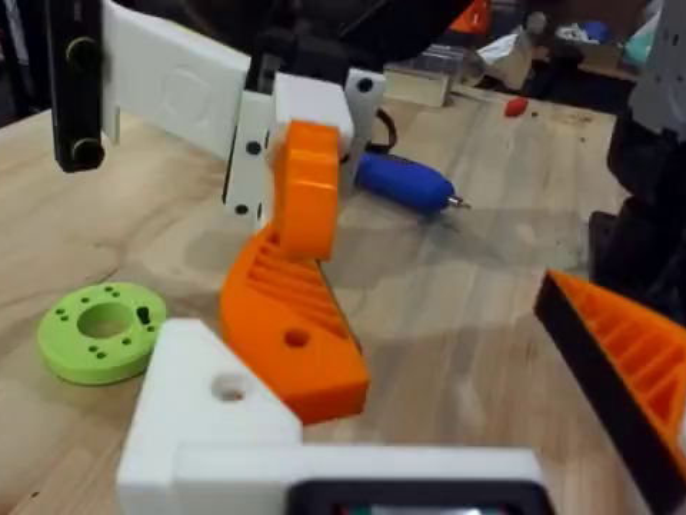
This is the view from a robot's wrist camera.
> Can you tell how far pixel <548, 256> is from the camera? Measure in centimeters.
Estimated at 53.0 cm.
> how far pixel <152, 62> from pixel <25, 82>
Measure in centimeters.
Close to 242.5 cm.
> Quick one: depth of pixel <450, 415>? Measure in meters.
Maybe 0.355 m.
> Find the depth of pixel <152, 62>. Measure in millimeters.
Somewhere near 282 mm.
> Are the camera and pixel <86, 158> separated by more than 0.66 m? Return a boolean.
false
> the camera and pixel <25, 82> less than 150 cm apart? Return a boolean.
false
